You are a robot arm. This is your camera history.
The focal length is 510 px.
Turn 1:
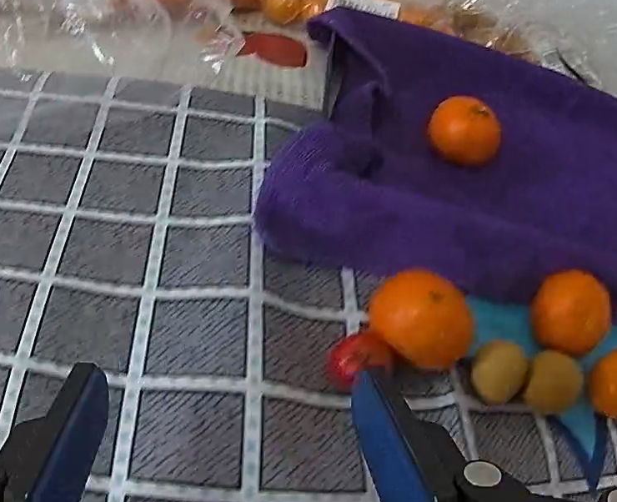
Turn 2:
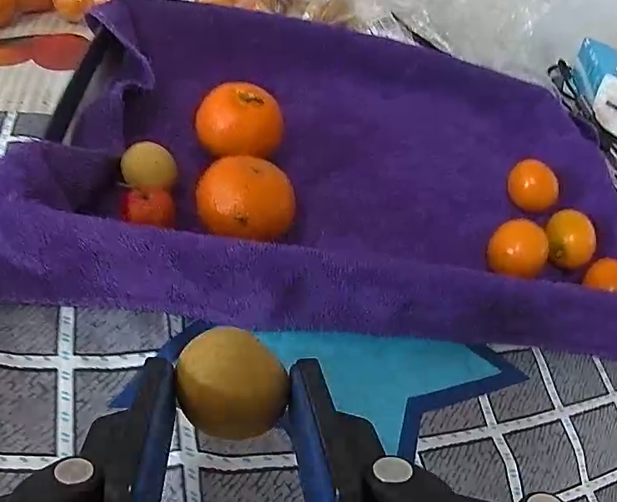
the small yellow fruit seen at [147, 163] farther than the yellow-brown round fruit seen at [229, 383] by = 101 millimeters
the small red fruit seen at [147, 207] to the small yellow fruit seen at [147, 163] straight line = 26 millimeters
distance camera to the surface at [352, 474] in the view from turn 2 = 79 millimeters
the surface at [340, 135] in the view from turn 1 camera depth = 229 millimeters
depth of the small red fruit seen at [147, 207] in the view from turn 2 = 195 millimeters
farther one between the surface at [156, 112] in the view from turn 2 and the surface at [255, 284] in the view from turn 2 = The surface at [156, 112] in the view from turn 2
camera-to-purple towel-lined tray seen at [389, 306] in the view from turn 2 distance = 200 millimeters
